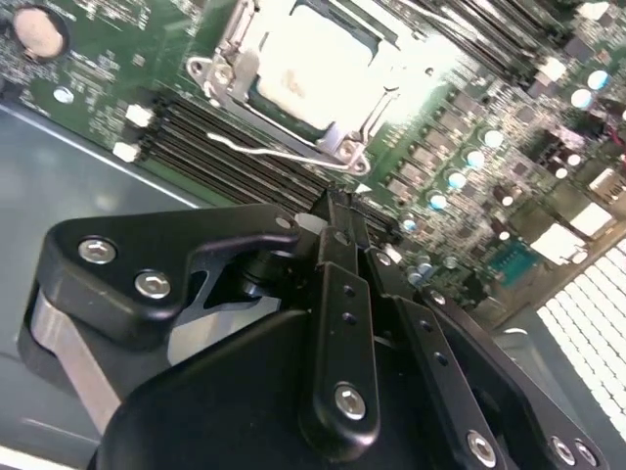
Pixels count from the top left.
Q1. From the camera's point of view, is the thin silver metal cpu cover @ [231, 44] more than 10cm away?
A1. yes

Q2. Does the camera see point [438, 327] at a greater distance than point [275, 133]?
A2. no

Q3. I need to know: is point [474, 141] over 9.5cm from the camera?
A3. yes

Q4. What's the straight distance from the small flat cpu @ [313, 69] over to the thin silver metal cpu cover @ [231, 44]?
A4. Best guess: 3.8cm.

